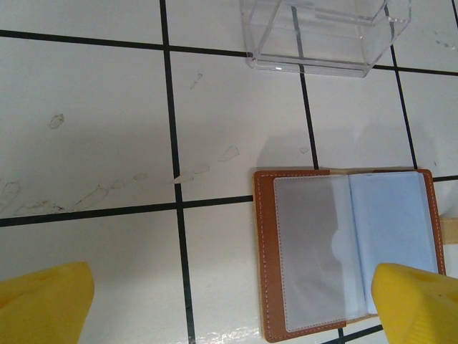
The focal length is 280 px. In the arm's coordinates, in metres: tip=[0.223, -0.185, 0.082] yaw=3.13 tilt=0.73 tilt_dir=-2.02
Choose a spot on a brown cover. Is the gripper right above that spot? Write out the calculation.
Brown cover: at (274, 326)
Where the gripper would land: (184, 255)
Error right in the image ≈ 0.056 m
Error up in the image ≈ -0.042 m
Image right, in the arm's axes = (cos(yaw), sin(yaw)) = (cos(3.13), sin(3.13)) = (-1.000, 0.012)
Image up, in the arm's axes = (-sin(yaw), cos(yaw)) = (-0.012, -1.000)
Move = error right · image right + error up · image up = 0.056 · (-1.000, 0.012) + (-0.042) · (-0.012, -1.000) = (-0.055, 0.043) m
Goal = tip + move = (0.223, -0.185) + (-0.055, 0.043) = (0.168, -0.142) m
Length of the move = √((-0.055)² + 0.043²) = 0.070 m
Lined up (within 0.02 m)? 0.070 ≥ 0.02, so no
